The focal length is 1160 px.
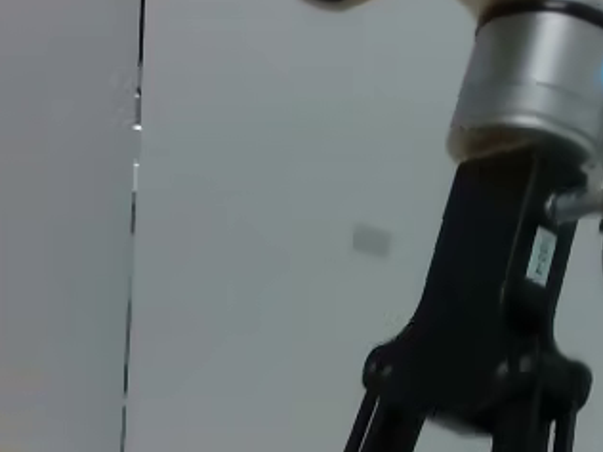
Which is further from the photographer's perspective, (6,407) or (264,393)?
(264,393)

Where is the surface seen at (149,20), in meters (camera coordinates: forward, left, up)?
(0.917, 0.118, 0.159)

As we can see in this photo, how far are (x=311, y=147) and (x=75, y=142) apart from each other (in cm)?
17.4

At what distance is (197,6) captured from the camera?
0.906 m

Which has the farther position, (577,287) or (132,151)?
(132,151)

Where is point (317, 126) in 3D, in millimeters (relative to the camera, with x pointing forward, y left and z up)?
(873, -12, 74)

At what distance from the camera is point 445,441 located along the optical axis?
83.0 centimetres

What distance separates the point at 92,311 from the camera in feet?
2.859

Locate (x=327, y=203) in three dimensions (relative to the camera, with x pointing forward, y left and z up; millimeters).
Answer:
(867, -19, 17)

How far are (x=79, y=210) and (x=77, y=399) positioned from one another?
14.0cm

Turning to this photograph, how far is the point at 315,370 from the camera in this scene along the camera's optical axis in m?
0.862

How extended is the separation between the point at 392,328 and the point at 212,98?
0.225 m

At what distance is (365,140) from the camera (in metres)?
0.861

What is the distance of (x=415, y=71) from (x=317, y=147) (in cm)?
9.0

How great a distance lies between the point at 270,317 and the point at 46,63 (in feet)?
0.801

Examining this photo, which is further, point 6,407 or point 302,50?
point 302,50

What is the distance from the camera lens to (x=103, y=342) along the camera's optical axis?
0.886 meters

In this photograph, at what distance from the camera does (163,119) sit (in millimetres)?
909

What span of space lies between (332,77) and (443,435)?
0.905 feet

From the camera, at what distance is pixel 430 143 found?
33.35 inches

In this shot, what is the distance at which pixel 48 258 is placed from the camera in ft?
2.690
